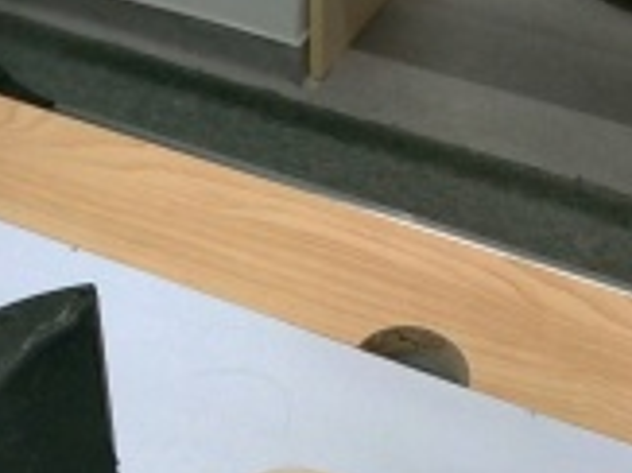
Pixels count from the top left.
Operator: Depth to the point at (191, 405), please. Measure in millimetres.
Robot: 308
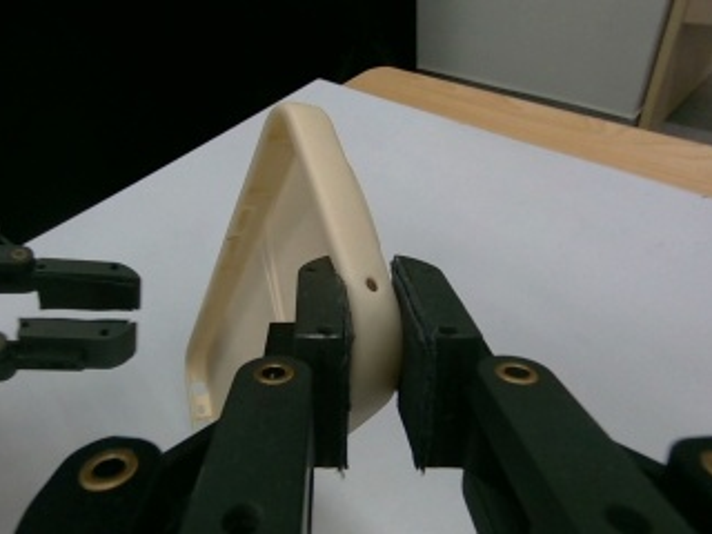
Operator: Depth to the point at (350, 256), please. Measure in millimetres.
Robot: 97
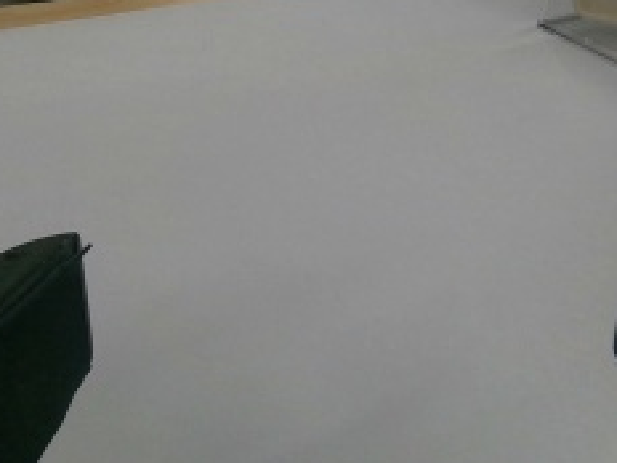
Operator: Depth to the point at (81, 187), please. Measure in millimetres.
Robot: 244
